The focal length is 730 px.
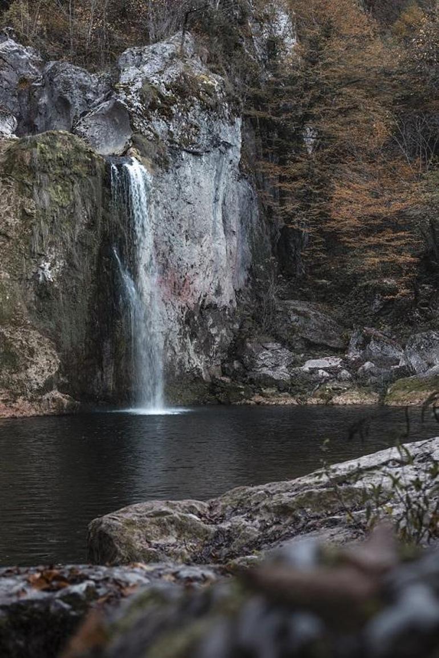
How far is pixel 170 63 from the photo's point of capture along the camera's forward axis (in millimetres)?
29562

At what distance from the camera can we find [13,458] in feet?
46.0

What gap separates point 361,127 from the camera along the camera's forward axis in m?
35.6

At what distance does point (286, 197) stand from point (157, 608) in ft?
113

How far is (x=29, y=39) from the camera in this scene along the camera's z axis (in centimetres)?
3394

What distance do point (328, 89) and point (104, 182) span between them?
14.1 metres

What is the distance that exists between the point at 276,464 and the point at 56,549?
19.9 feet

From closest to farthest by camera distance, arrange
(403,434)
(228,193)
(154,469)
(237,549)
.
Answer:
(403,434)
(237,549)
(154,469)
(228,193)

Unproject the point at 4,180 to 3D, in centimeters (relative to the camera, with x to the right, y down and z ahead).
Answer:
(-730, -504, 2495)

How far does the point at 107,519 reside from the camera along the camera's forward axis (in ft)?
23.2

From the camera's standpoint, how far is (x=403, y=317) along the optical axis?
3244cm

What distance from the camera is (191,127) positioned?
29.3 meters

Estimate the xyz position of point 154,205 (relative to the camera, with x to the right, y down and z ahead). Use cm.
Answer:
(-250, -471, 2809)

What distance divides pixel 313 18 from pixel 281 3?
2371 mm

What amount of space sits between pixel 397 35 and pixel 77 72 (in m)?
24.4

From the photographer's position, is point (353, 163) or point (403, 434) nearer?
point (403, 434)

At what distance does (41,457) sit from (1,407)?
9707 millimetres

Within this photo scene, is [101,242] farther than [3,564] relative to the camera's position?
Yes

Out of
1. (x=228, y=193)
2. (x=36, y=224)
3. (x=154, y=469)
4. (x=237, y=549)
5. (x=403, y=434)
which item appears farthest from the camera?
(x=228, y=193)

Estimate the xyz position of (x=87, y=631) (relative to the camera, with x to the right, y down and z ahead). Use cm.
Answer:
(-29, 66, 159)

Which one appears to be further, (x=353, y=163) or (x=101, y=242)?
(x=353, y=163)

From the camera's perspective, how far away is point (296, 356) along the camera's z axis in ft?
98.4

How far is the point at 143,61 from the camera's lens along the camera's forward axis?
1163 inches
